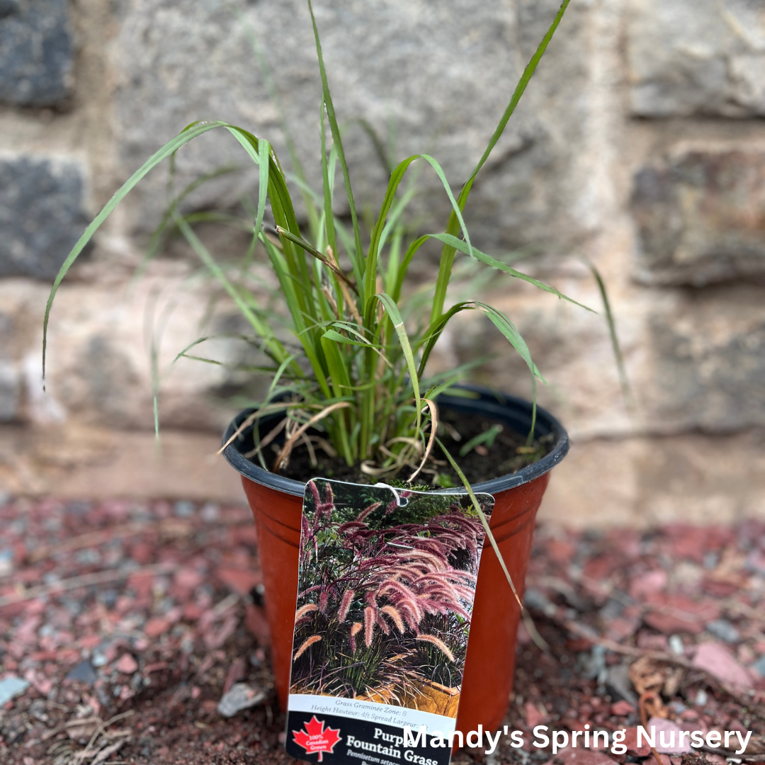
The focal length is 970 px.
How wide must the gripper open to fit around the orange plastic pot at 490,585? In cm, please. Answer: 15.7 centimetres.
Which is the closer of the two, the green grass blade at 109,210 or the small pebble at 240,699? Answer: The green grass blade.
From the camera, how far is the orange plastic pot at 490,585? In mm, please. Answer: 453 millimetres.
